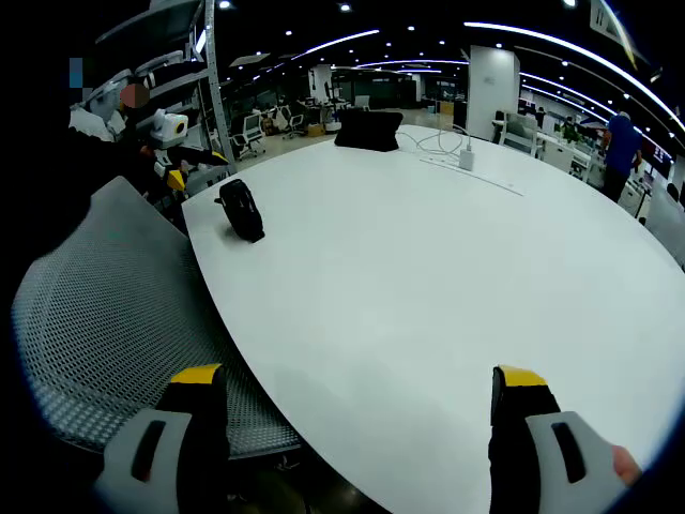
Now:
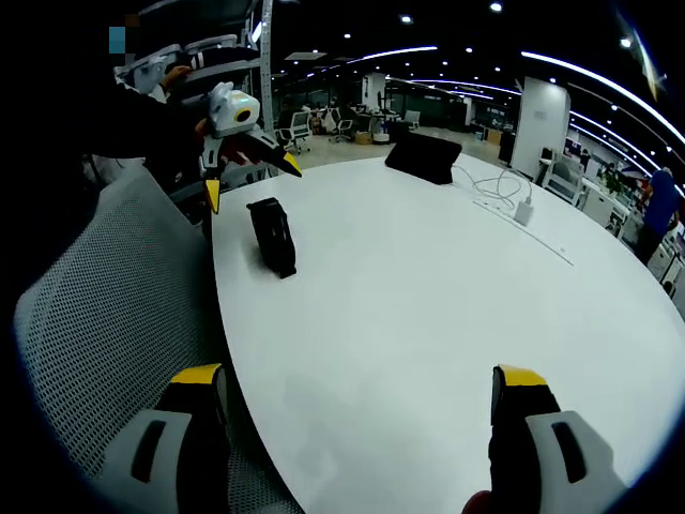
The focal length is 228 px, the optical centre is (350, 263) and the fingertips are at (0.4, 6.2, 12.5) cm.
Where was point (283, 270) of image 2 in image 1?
[253, 236]
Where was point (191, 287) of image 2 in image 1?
[180, 279]
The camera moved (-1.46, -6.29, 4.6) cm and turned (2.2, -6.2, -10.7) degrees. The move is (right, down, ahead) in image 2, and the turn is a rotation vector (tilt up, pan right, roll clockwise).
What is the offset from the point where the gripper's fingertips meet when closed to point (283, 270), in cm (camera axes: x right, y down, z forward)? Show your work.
In image 1: (253, 236)
Lens distortion: too large to triangulate
Estimated depth: about 30.0 cm
Right of the camera: about -9.1 cm
Down from the camera: about 1.0 cm
Offset = (right, down, depth) - fingertips = (-9.1, 1.0, 30.0) - (0.4, 6.2, 12.5) = (-9.5, -5.2, 17.5) cm
Between the fingers? no
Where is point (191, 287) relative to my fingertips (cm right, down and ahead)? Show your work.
In image 1: (180, 279)
Lens distortion: too large to triangulate
Estimated depth: about 25.6 cm
Right of the camera: about -22.0 cm
Down from the camera: about 3.4 cm
Offset = (right, down, depth) - fingertips = (-22.0, 3.4, 25.6) - (0.4, 6.2, 12.5) = (-22.4, -2.8, 13.1) cm
Between the fingers? no
